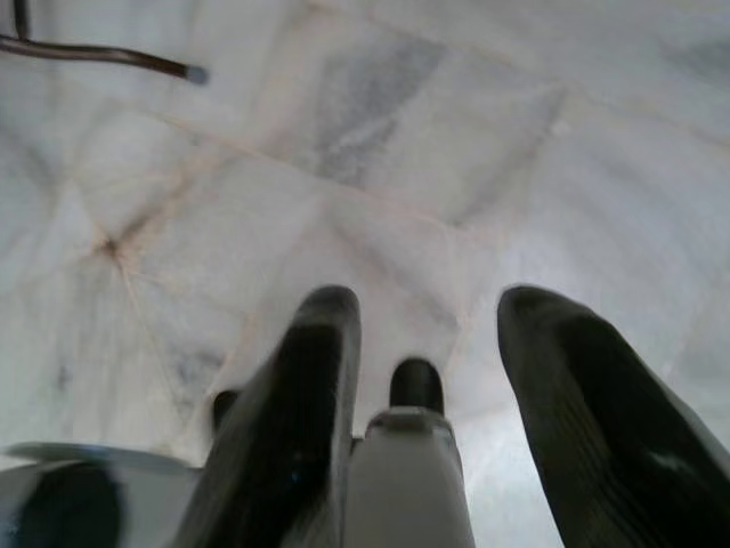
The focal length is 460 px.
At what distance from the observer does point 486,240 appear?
0.633m

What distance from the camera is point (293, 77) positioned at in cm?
71.1

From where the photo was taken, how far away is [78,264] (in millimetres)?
733

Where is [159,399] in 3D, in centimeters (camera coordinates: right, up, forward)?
(-30.7, -19.2, 68.2)

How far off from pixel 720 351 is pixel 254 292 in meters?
0.625

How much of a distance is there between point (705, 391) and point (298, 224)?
583mm

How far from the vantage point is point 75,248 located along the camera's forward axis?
0.739m

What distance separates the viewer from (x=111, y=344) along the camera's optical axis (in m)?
0.705

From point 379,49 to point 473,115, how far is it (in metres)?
0.179

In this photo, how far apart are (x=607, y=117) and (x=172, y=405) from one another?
0.742 metres

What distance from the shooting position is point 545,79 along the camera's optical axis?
64.7 cm

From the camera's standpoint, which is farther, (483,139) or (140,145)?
(140,145)

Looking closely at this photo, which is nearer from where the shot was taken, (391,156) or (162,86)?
(391,156)

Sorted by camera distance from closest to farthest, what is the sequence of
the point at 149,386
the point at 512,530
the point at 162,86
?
1. the point at 512,530
2. the point at 149,386
3. the point at 162,86

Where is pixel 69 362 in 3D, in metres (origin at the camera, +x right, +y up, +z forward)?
(-0.462, -0.144, 0.713)

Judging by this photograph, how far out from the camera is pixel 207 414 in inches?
26.26

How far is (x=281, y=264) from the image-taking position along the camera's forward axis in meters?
0.677

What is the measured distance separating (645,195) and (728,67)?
0.202 meters

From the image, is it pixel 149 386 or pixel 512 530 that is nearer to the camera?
pixel 512 530

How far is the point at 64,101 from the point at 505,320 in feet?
3.180

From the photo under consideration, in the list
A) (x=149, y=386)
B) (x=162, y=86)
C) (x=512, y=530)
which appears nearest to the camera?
(x=512, y=530)

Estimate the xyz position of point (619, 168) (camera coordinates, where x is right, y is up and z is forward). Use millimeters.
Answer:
(344, 137, 619)

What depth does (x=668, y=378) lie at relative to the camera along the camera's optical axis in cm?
58.9
